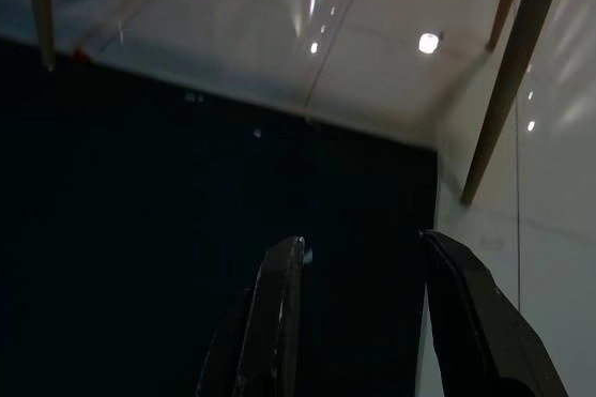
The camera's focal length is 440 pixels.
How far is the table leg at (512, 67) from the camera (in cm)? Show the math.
Real size ≈ 4.5 cm
Edge pixels: (501, 63), (525, 72)
Size in pixels = √((525 - 501)² + (72 - 63)²) = 26 px
Distance = focal length × real size / size in pixels = 440 × 4.5 / 26 = 76.2 cm
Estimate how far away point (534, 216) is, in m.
1.032
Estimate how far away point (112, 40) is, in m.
1.191
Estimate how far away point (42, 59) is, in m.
1.120
